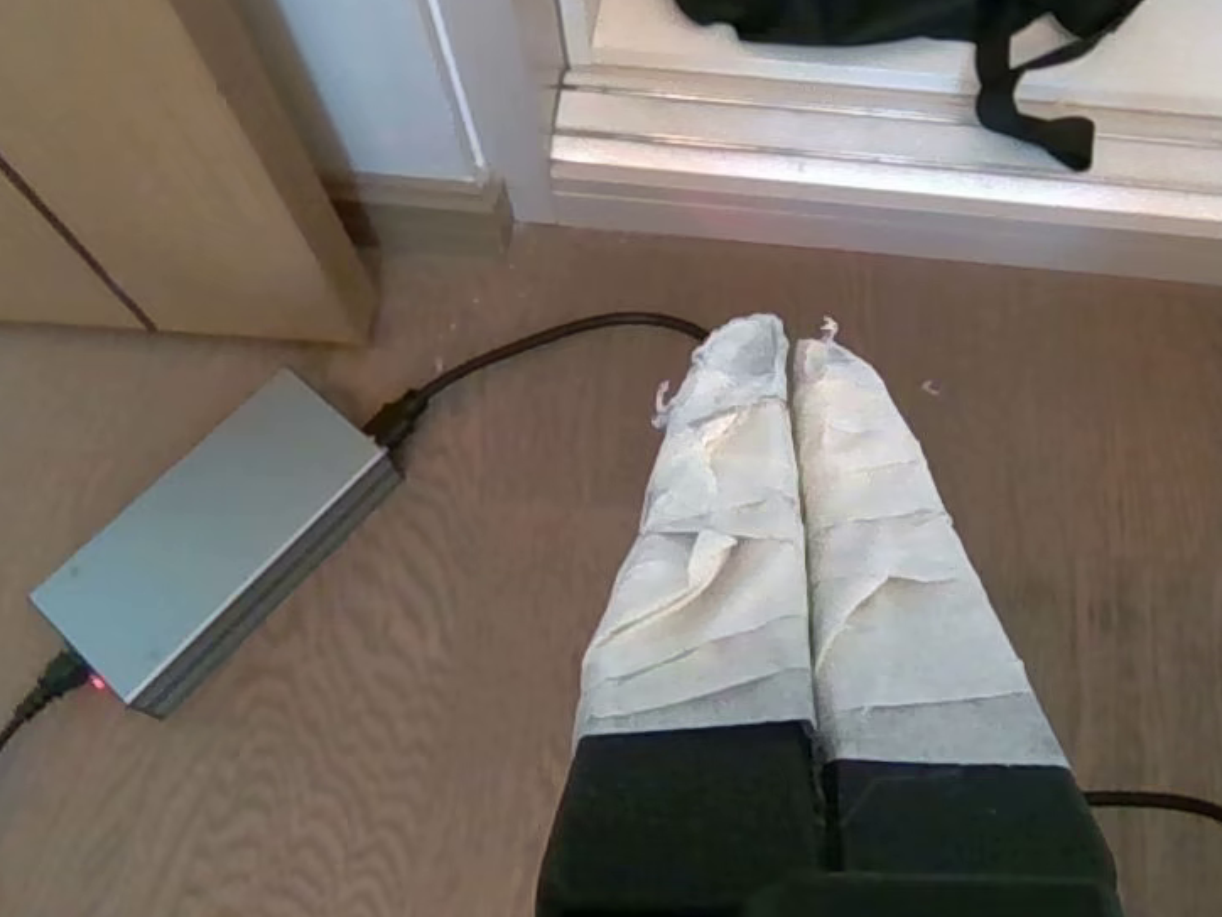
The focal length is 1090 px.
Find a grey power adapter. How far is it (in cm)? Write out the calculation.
Location: (173, 583)
Edge pixels: (89, 664), (340, 413)
Size in pixels = sqrt((340 - 89)^2 + (664 - 413)^2) = 355 px
Actual size: about 21.8 cm
Depth = focal length * actual size / size in pixels = 1090 * 21.8 / 355 = 66.9 cm
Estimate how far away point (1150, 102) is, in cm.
81.9
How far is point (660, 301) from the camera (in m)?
0.841
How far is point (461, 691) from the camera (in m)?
0.716
